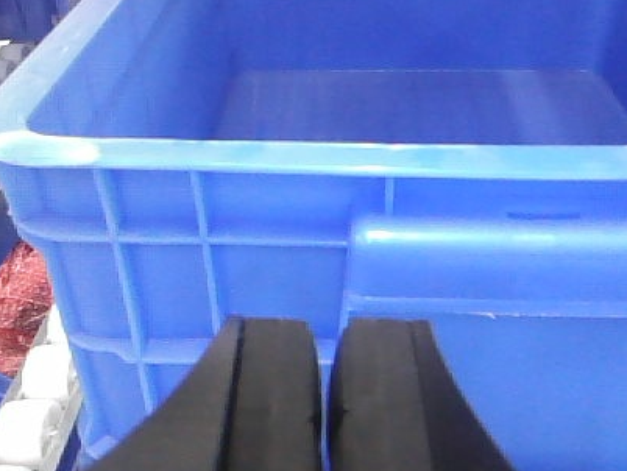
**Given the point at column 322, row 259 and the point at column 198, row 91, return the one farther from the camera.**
That would be the point at column 198, row 91.

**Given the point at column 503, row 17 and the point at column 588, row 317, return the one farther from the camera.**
That would be the point at column 503, row 17.

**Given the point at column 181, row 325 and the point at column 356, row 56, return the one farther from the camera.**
That would be the point at column 356, row 56.

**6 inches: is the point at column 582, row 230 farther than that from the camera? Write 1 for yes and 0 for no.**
1

